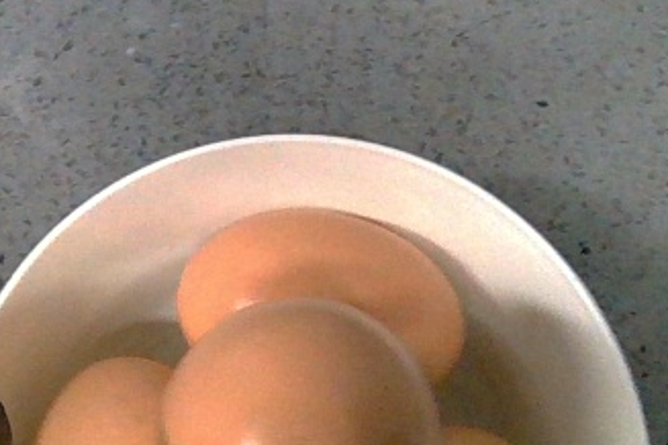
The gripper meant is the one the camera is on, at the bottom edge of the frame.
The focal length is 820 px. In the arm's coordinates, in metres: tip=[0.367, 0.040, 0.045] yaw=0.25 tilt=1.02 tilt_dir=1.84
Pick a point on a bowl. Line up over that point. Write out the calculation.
Bowl: pixel (540, 376)
Going straight down, the gripper lands at: (322, 425)
Error right in the picture ≈ 0.043 m
Error up in the picture ≈ 0.023 m
Picture right, in the arm's axes = (cos(yaw), sin(yaw)) = (cos(0.25), sin(0.25)) = (0.969, 0.247)
Picture up, in the arm's axes = (-sin(yaw), cos(yaw)) = (-0.247, 0.969)
Move = error right * picture right + error up * picture up = 0.043 * (0.969, 0.247) + 0.023 * (-0.247, 0.969) = (0.036, 0.033) m
New position = tip + move = (0.367, 0.040) + (0.036, 0.033) = (0.403, 0.073) m
Length of the move = sqrt(0.036^2 + 0.033^2) = 0.049 m
Lined up before the move (within 0.02 m)? 0.049 >= 0.02, so no
